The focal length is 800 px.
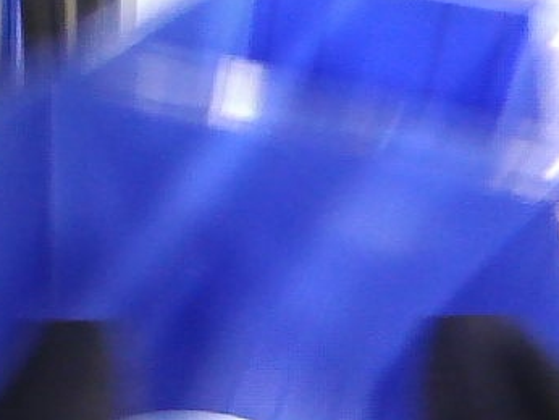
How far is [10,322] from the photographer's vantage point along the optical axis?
20.96 inches

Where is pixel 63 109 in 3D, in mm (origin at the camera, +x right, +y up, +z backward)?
(-139, 65, -509)

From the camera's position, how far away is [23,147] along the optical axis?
1.612 feet

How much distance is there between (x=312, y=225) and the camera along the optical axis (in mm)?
506

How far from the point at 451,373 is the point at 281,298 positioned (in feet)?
1.439

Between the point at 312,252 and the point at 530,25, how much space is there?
1.548 feet

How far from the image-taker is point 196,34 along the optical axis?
0.779 m

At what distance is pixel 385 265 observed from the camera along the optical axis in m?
0.513

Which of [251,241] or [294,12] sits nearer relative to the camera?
[251,241]

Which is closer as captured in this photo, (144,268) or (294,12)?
(144,268)

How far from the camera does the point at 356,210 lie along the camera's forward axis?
49.4 cm

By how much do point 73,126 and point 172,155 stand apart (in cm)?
6.9

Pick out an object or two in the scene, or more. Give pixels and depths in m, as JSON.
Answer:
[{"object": "blue bin", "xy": [359, 63], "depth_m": 0.921}]

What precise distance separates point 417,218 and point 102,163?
0.205 meters

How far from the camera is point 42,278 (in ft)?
1.858

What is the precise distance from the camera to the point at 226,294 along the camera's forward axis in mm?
559

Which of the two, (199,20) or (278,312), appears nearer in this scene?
(278,312)

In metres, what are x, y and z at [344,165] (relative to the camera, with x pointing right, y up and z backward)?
(0.039, 0.027, -0.480)
